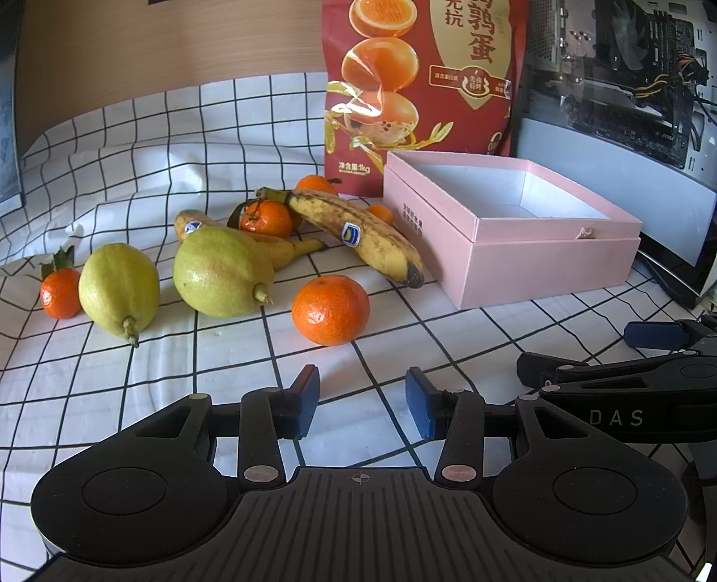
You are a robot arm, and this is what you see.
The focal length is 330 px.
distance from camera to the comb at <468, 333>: Not in view.
the box at <537, 264> depth estimate: 212 mm.
